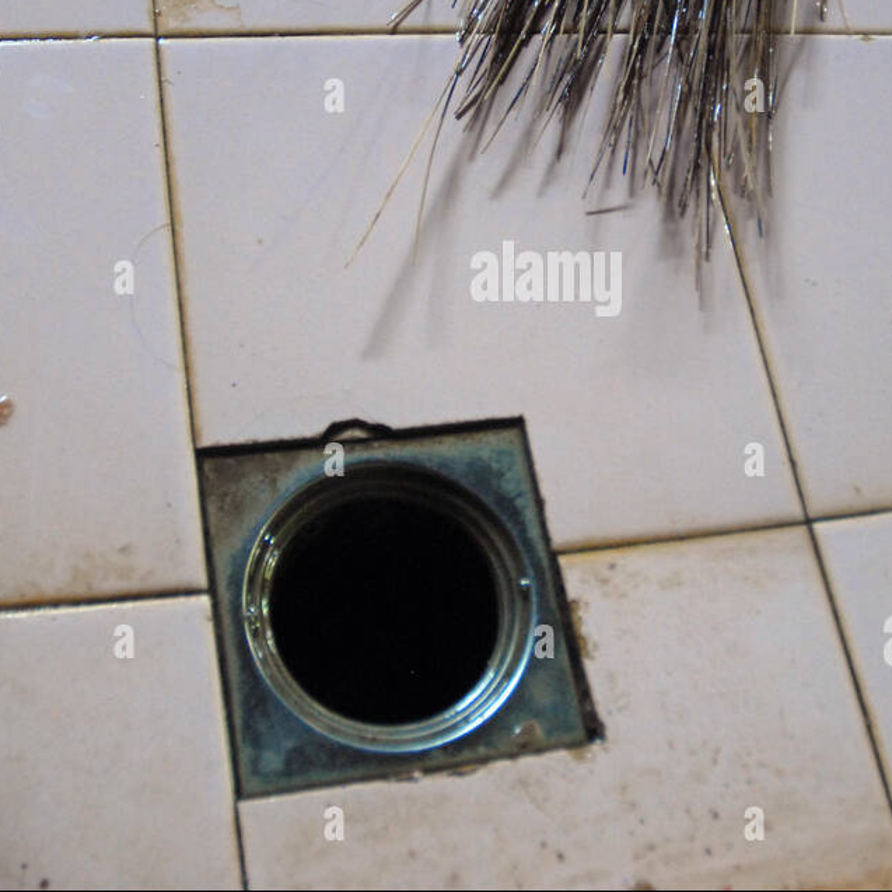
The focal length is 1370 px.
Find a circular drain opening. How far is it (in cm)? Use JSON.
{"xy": [388, 607], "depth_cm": 45.7}
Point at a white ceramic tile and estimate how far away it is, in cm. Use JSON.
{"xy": [661, 758], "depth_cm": 40.4}
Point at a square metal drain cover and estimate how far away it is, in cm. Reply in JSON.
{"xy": [388, 604], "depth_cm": 45.7}
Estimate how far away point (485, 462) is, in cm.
43.4
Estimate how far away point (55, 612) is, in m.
0.393
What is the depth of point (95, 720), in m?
0.383
